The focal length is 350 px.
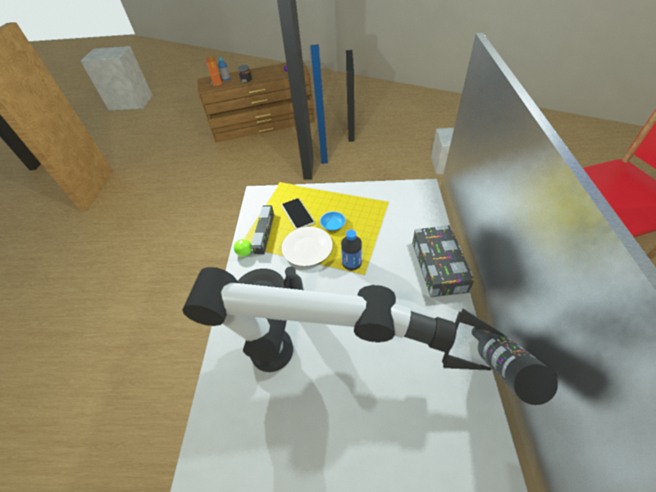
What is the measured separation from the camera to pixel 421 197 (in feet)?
4.339

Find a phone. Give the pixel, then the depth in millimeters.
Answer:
[298,213], 1294 millimeters

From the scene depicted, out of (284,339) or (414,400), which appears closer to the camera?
(414,400)

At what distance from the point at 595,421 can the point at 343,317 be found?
454 millimetres

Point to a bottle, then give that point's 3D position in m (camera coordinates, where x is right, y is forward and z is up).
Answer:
[517, 367], at (0.344, 0.641, -0.222)

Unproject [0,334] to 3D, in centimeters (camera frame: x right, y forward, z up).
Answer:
(-174.9, 187.9, -47.1)

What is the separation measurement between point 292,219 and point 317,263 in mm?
223

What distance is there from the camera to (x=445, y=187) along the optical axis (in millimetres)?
1355

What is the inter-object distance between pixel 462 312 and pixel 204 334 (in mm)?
1415

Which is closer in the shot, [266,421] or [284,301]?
[284,301]

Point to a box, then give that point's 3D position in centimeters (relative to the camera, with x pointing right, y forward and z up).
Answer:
(262, 230), at (-22.2, 119.7, 5.4)

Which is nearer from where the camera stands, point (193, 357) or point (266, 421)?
point (266, 421)

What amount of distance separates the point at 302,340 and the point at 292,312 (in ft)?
0.842

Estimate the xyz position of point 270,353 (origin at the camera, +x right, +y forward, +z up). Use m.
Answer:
(-0.139, 0.844, -0.257)

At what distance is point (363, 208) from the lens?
1.301 meters

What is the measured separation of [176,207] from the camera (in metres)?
2.449

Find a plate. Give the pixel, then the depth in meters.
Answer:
(307,246), 1.194 meters

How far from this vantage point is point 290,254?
1166mm

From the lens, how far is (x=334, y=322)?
0.764 m

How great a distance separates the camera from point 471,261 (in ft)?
3.581

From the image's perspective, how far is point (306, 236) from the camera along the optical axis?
1221 millimetres
